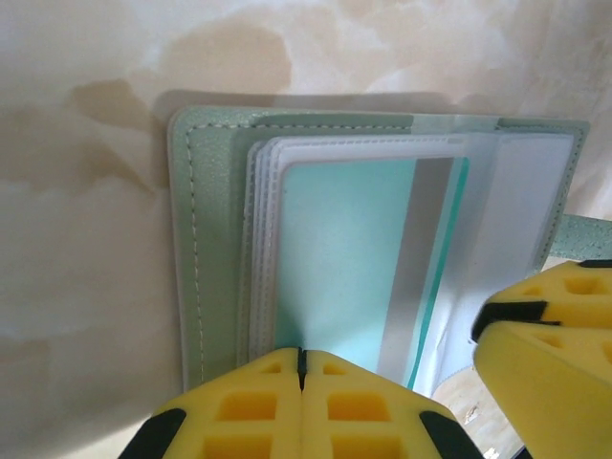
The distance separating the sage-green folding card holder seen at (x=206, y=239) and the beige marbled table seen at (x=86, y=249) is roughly 0.022 metres.
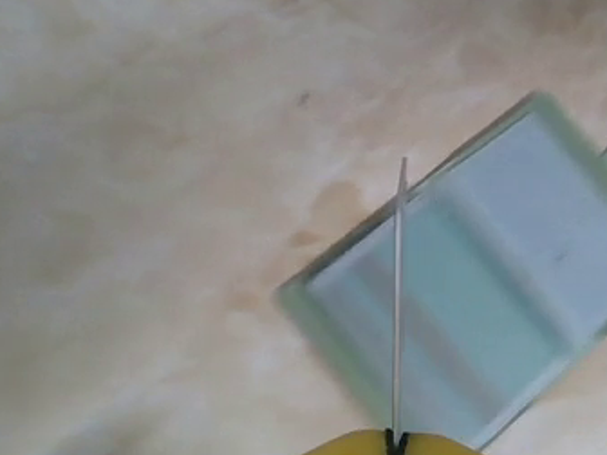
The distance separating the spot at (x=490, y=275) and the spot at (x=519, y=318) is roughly 0.022 metres.
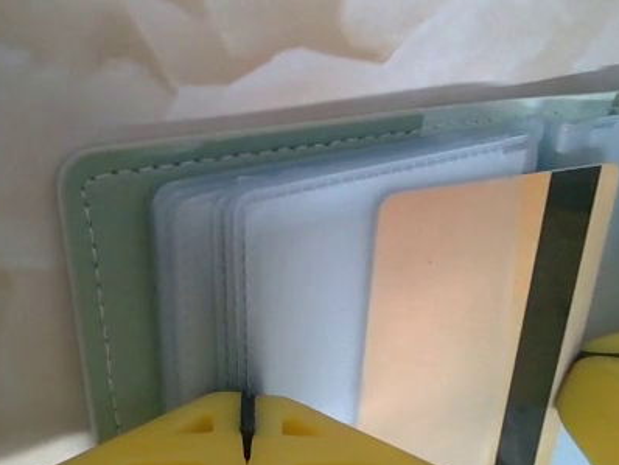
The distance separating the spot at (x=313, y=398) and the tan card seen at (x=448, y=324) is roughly 0.028 metres.
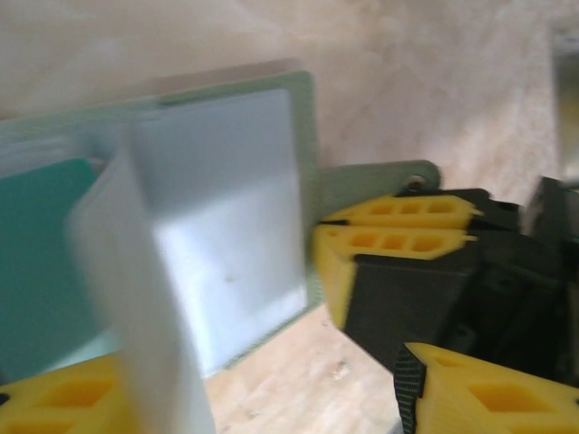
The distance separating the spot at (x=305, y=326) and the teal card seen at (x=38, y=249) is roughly 0.123 metres.
